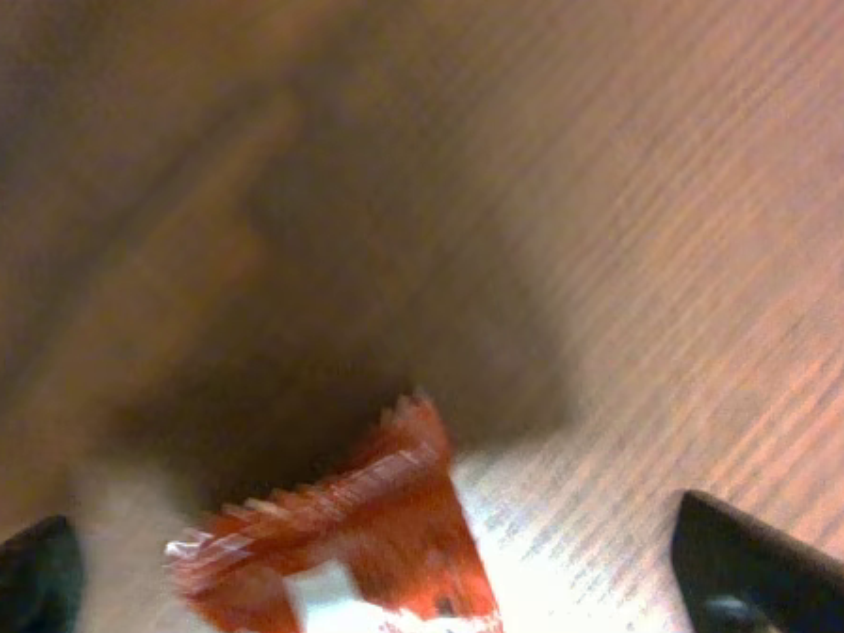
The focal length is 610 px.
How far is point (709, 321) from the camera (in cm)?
11.7
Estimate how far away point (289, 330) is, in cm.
10.7
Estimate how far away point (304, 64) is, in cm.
10.2
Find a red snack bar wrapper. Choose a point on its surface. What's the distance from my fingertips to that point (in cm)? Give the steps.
Where the fingertips would meet: pixel (360, 559), depth: about 9.5 cm
Red snack bar wrapper: pixel (332, 573), depth: about 9.6 cm
Forward = object depth - fingertip depth = 9.6 - 9.5 = 0.1 cm
Right of the fingertips: about -0.4 cm
Down from the fingertips: about 0.3 cm
Distance = sqrt(forward^2 + right^2 + down^2) = sqrt(0.1^2 + (-0.4)^2 + 0.3^2) = 0.5 cm
